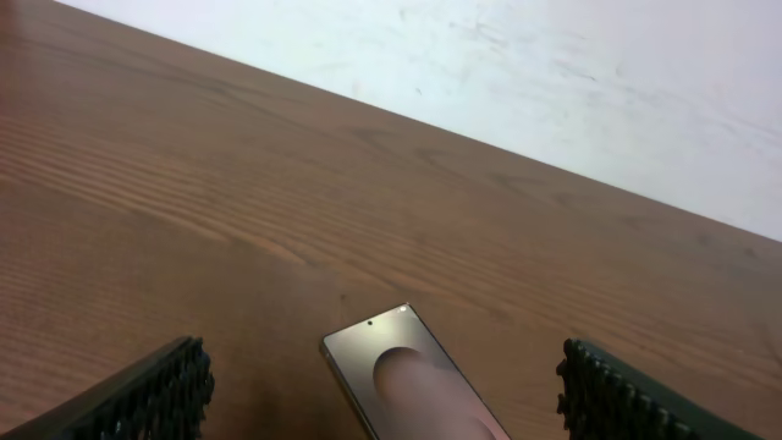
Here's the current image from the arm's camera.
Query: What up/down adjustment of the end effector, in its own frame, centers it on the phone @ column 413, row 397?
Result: The gripper should go 13.7 cm down.
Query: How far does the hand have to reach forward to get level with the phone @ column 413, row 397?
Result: That'd be 10.3 cm.
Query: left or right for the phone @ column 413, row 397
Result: Right, that's it.
